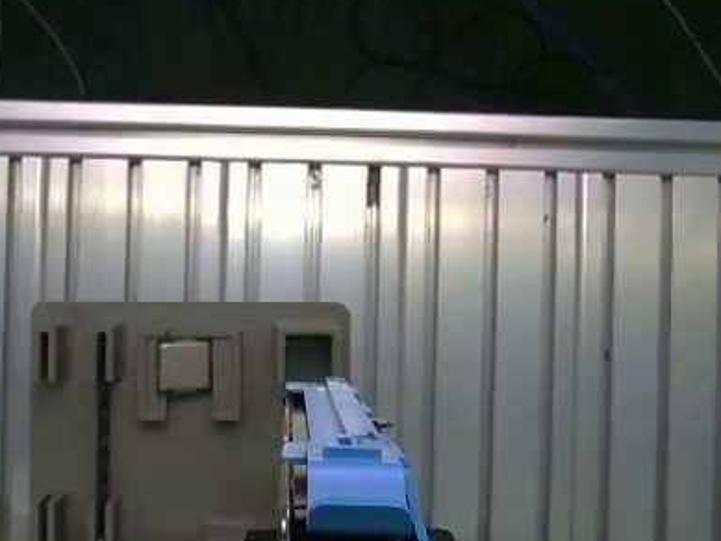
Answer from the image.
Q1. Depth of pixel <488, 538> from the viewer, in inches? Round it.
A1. 20 inches.

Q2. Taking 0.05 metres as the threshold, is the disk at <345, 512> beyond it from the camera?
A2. Yes.

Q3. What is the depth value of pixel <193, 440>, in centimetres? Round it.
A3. 47 centimetres.

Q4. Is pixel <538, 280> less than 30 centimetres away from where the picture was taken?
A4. No.

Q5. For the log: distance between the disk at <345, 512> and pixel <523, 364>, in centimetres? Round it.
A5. 40 centimetres.

